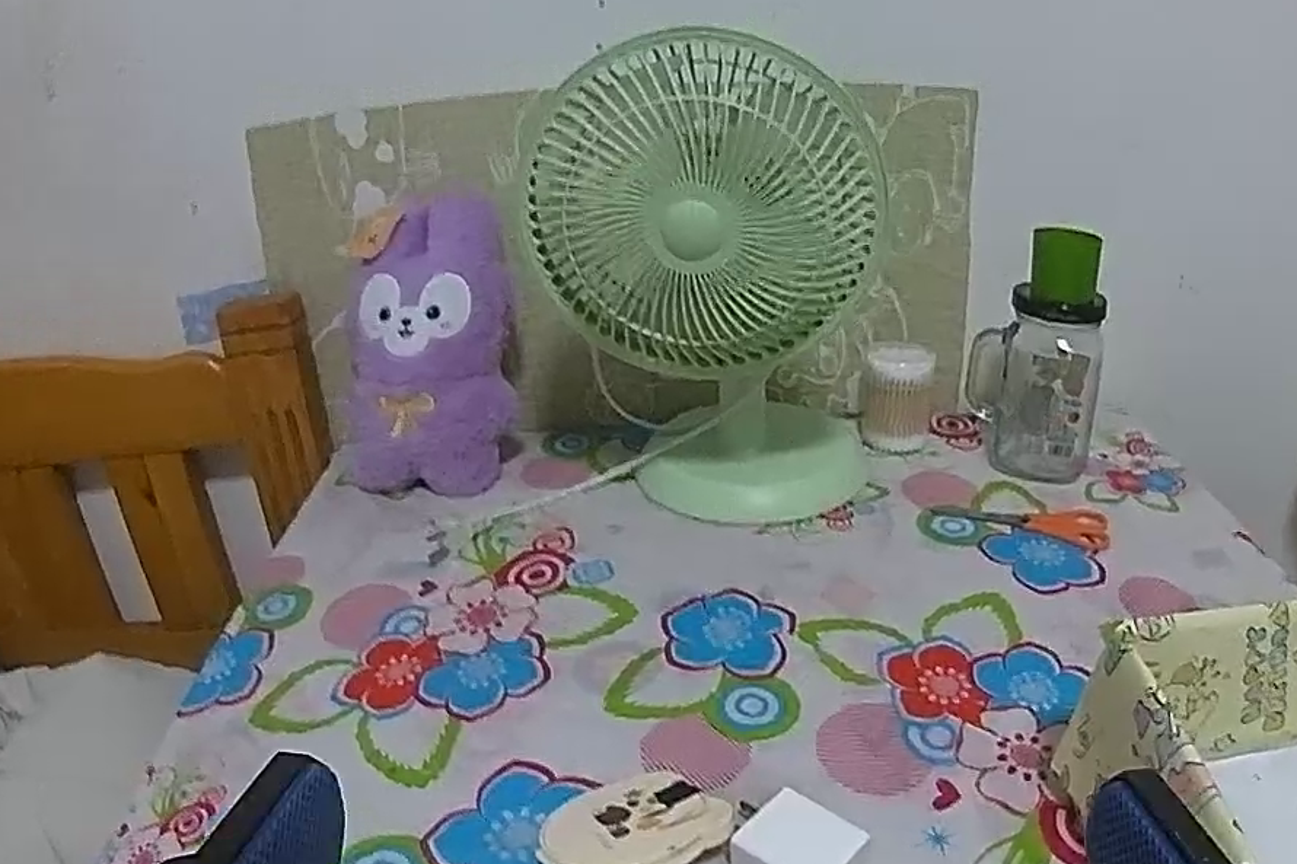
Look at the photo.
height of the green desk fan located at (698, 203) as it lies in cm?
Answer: 29.9 centimeters.
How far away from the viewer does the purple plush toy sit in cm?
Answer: 62.3 centimeters.
